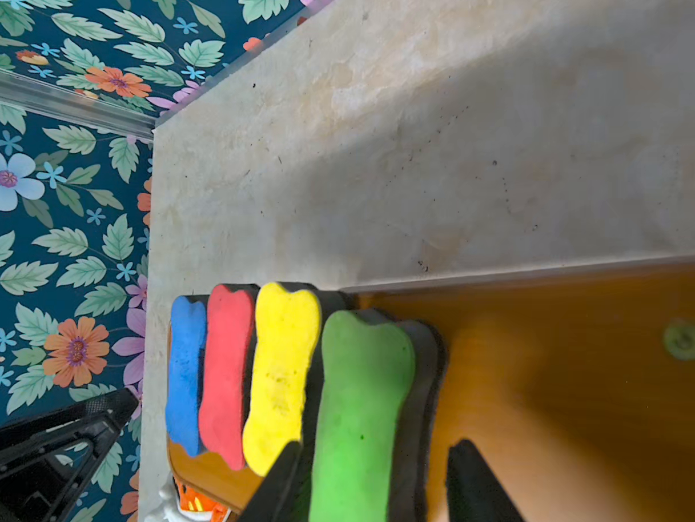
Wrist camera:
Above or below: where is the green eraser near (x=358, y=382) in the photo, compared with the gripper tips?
The green eraser near (x=358, y=382) appears above the gripper tips in the photo.
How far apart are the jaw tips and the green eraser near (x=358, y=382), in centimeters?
2.4 centimeters, roughly.
